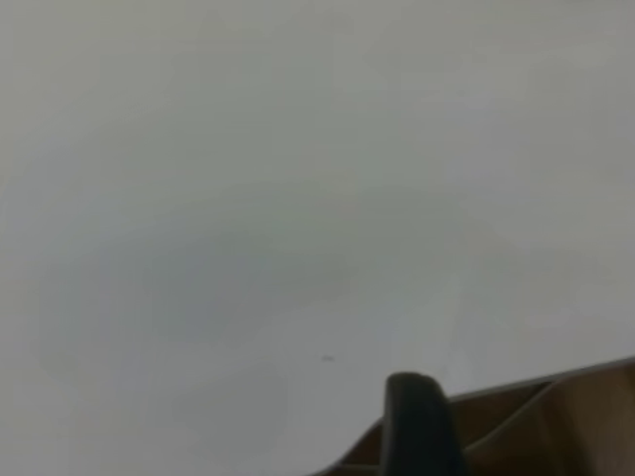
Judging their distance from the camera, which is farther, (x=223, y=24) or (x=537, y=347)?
(x=223, y=24)

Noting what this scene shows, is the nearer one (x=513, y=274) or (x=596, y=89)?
(x=513, y=274)

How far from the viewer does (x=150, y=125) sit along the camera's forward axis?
0.537 metres

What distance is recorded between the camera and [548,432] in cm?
144.4

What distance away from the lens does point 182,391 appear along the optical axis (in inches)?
18.30

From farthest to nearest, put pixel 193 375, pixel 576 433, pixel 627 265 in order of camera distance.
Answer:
1. pixel 576 433
2. pixel 627 265
3. pixel 193 375

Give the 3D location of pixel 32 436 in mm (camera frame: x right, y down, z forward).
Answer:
(-158, 111, 454)

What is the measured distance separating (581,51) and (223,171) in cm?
25.2

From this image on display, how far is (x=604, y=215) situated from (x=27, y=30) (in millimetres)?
400

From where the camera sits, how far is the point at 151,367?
1.543 feet

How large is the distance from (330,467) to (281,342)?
0.075 metres

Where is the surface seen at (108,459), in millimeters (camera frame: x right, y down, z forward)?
(-115, 122, 449)

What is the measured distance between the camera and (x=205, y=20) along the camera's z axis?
1.877 ft

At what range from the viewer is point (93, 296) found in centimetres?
48.8

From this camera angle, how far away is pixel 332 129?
21.13 inches

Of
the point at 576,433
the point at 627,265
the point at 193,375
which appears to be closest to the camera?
the point at 193,375

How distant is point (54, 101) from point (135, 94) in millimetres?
53

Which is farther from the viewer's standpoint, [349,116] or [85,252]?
[349,116]

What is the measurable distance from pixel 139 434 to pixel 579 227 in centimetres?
28.7

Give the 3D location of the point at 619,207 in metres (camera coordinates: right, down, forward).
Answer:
(0.183, -0.018, 0.514)

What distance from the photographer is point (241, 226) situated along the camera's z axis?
1.666 ft

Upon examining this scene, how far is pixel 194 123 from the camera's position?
53.8 centimetres

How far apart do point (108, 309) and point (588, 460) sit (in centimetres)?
115.3
